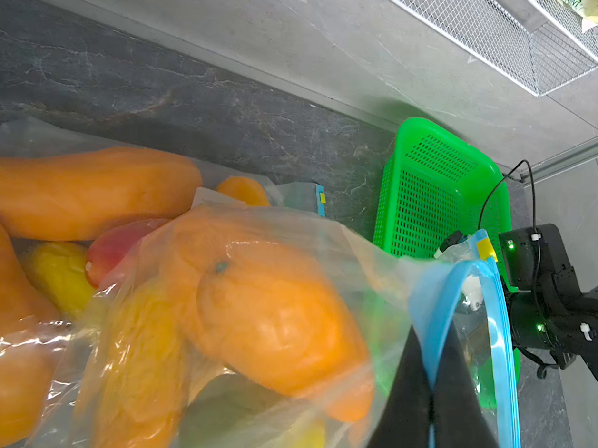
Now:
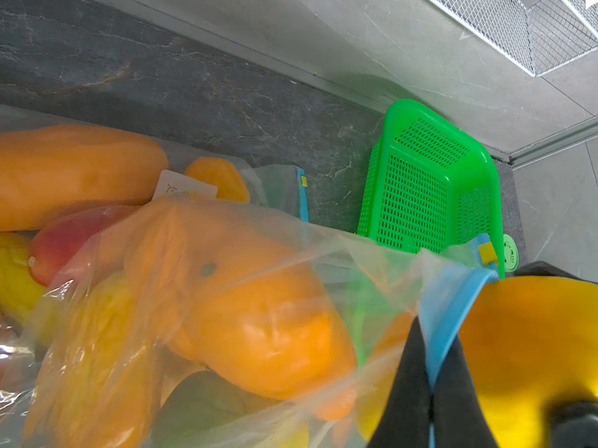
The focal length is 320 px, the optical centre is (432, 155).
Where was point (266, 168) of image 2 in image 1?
[288, 185]
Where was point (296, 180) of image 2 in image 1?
[315, 196]
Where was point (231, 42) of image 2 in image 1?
[258, 71]
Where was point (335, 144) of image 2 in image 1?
[351, 163]
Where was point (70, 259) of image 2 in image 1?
[121, 264]
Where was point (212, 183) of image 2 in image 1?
[240, 199]
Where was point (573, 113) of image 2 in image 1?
[582, 130]
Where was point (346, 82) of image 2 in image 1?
[361, 105]
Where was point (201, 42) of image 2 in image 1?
[232, 71]
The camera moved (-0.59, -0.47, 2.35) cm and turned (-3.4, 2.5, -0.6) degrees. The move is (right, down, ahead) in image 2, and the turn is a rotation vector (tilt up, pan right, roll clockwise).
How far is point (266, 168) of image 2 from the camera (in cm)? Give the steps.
Same point in image 1: (288, 185)
Lens distortion: small
Without the rotation = (288, 185) rotated by (3.4, -2.5, 0.6) degrees = (271, 165)
Disparity in x = 271 - 266 = 5 px, too small to triangulate
Depth ≈ 40.0 cm
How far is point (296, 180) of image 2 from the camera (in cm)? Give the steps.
Same point in image 1: (315, 196)
Lens distortion: small
Without the rotation = (315, 196) rotated by (3.4, -2.5, 0.6) degrees = (299, 176)
Disparity in y = 176 - 180 = -4 px, too small to triangulate
Depth ≈ 42.8 cm
